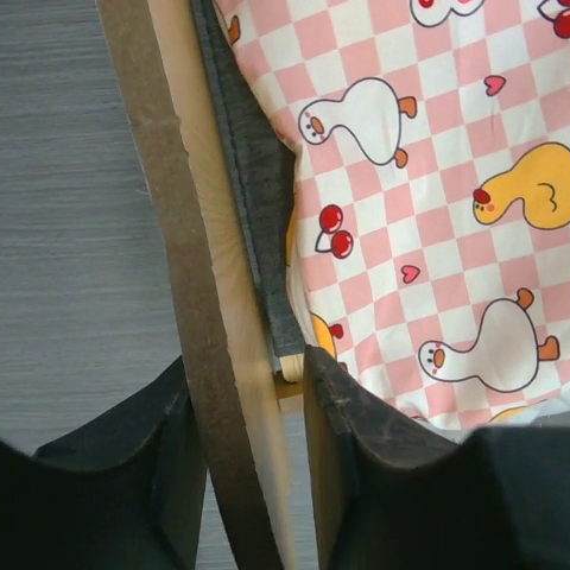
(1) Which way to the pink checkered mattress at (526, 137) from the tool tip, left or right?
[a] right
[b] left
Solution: a
